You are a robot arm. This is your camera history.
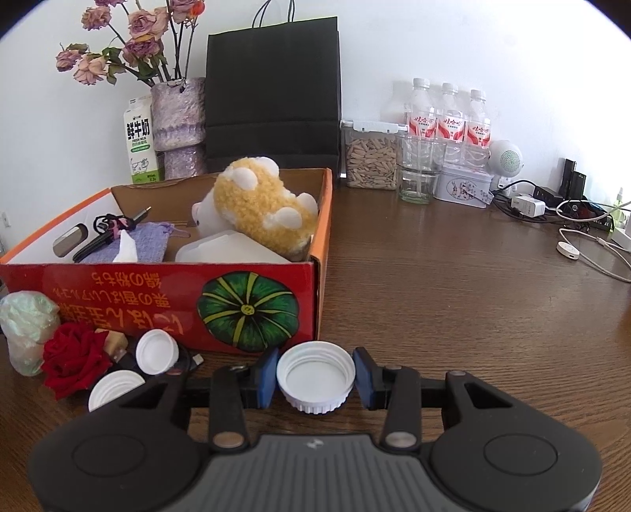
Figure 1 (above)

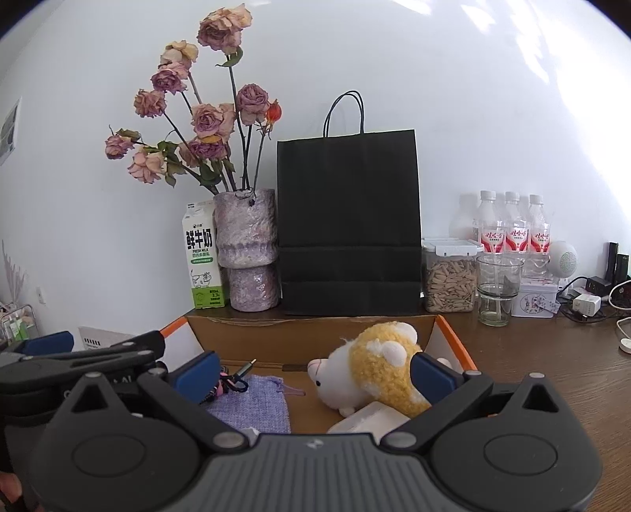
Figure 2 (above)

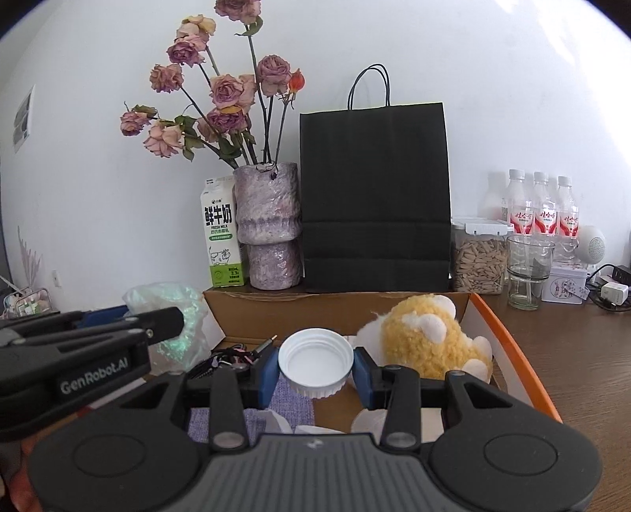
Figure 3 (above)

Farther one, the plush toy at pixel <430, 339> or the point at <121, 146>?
point at <121, 146>
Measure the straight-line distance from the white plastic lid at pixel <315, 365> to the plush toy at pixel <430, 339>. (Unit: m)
0.094
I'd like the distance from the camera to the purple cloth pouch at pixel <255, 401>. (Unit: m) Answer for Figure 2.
0.254
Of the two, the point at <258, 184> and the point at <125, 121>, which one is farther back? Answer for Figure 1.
point at <125, 121>
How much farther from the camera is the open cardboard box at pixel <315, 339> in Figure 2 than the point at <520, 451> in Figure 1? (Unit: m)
0.308
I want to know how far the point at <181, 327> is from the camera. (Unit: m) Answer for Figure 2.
0.356
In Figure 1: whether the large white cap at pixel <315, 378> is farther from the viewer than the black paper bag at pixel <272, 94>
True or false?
False.
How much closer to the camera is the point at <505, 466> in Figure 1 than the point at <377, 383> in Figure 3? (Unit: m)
0.057
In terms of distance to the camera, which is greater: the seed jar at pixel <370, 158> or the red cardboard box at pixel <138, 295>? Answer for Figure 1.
seed jar
